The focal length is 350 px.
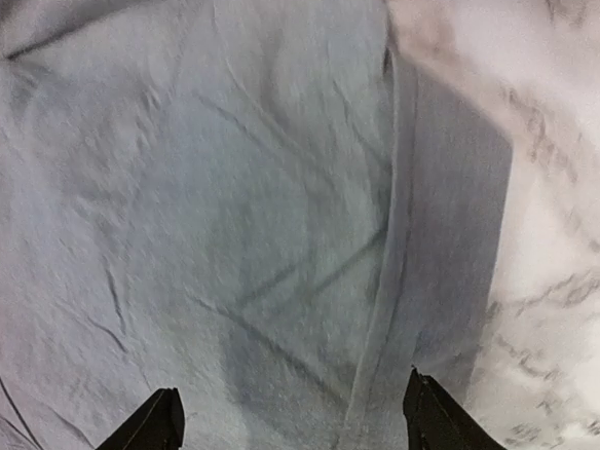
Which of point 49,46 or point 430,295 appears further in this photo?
point 49,46

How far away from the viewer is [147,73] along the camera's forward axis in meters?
0.148

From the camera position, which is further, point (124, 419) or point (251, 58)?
point (124, 419)

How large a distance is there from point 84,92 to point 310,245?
0.490ft

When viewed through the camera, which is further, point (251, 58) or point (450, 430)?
point (251, 58)

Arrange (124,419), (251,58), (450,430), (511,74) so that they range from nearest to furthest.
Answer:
(450,430)
(511,74)
(251,58)
(124,419)

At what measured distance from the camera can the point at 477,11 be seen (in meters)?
0.107

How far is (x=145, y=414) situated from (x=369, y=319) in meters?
0.084

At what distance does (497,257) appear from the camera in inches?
4.39

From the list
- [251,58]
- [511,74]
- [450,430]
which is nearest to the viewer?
[450,430]

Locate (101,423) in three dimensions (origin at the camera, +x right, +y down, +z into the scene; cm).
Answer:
(-12.4, 12.6, 17.4)

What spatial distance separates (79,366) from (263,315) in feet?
0.440

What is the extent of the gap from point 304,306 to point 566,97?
0.423 ft

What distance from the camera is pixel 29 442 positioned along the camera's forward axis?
214mm

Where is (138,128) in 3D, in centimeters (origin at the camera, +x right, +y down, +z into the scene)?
(-7.6, -4.5, 15.0)

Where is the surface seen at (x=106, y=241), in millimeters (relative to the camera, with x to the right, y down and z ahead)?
(-97, 8, 160)

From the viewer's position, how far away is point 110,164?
0.513 feet

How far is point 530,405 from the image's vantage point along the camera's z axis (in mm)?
108

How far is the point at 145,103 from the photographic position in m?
0.149

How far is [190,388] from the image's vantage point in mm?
151

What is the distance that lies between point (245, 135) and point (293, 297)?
66 millimetres

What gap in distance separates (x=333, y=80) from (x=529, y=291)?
10.6cm

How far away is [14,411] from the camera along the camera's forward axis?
0.706ft
